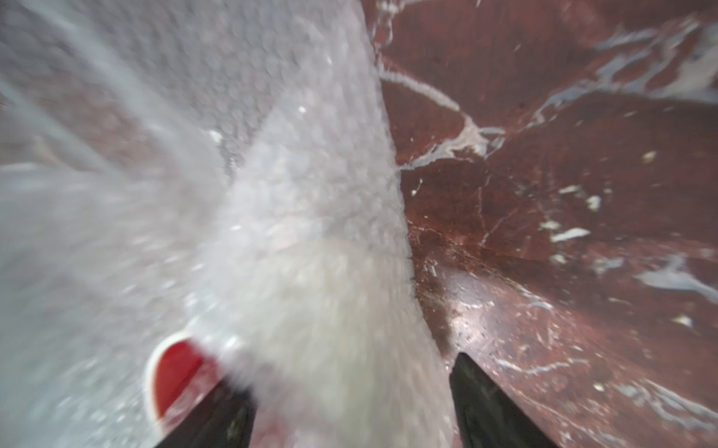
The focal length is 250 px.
Input: does pixel (198, 431) sit further than 43 millimeters away from the lens
Write 1 for yes and 0 for no.
Output: 1
Input: Between pixel (570, 291) and pixel (340, 13), what's the distance?
Output: Roughly 157 millimeters.
Input: Work out how far pixel (422, 227) is from the camera's viewpoint.
Output: Roughly 129 millimeters.
Input: Please verify whether the lens is less than 180 millimeters from pixel (420, 35). Write 1 for yes and 0 for no.
Output: 1
Input: Guess how far pixel (546, 238) is from the lens.
Output: Roughly 113 millimeters.
Input: I'd like to know the distance between pixel (546, 238) and pixel (198, 431).
Output: Roughly 138 millimeters.
Input: Find the depth of pixel (340, 13).
Output: Roughly 118 millimeters.
